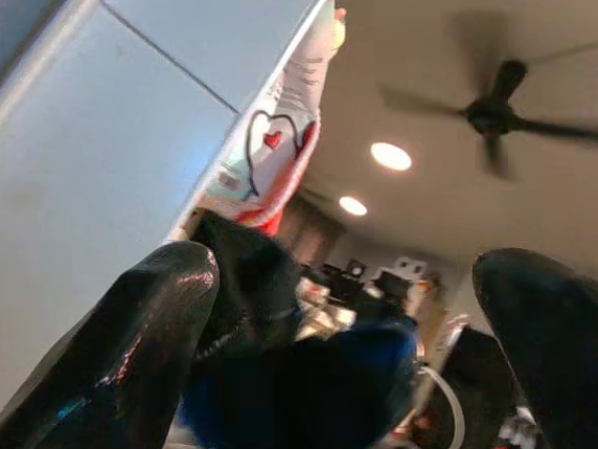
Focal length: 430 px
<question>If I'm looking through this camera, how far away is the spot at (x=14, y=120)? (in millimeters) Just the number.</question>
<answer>273</answer>
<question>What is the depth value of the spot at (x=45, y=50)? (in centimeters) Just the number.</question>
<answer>26.6</answer>
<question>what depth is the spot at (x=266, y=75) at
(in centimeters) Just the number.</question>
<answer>35.4</answer>
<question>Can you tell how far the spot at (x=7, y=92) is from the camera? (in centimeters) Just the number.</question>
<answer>26.1</answer>
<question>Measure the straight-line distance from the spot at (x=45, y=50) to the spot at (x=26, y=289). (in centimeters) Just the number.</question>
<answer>15.7</answer>
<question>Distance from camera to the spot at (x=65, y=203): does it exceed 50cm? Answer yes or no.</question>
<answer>no</answer>
